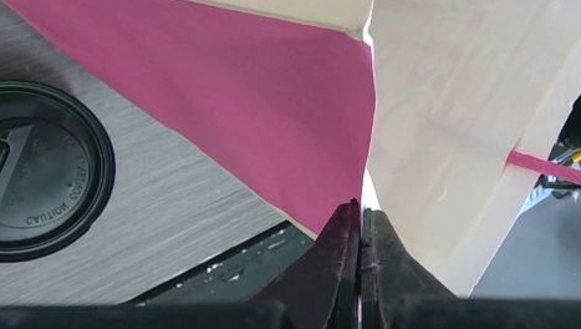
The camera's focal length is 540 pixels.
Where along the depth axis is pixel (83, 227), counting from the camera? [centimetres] 31.9 centimetres
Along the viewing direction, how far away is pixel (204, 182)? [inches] 15.5 inches
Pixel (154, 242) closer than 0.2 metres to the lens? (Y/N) N
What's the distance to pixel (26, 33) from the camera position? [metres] 0.320 metres
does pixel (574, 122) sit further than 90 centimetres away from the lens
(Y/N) N
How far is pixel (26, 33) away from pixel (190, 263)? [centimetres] 18.5 centimetres
